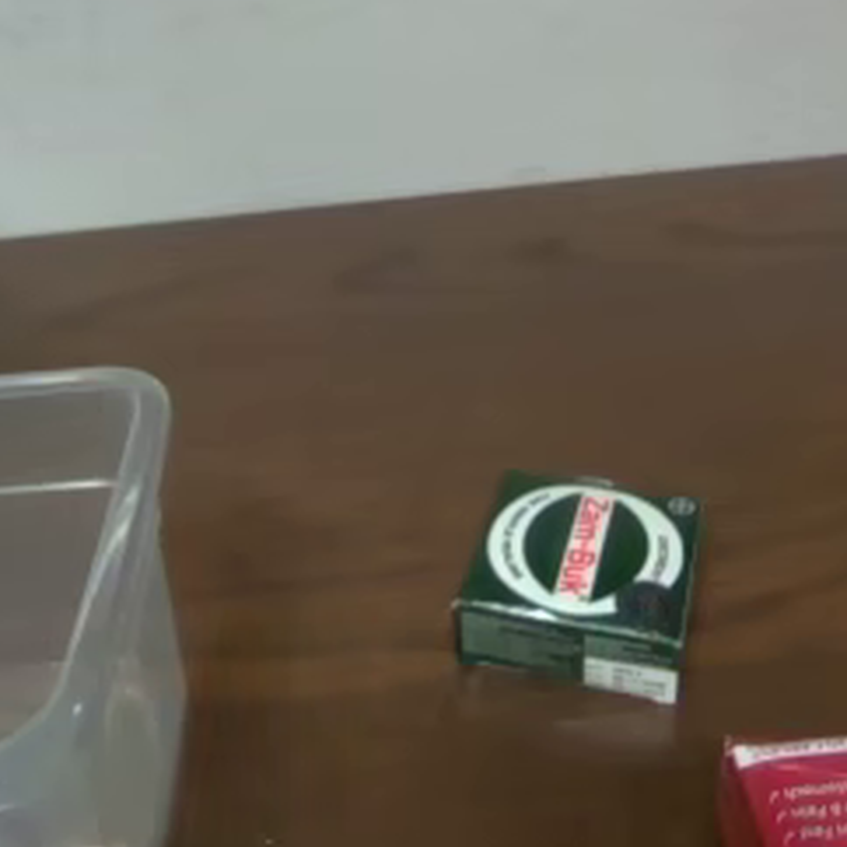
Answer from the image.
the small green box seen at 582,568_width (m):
0.060
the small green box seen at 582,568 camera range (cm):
32.1
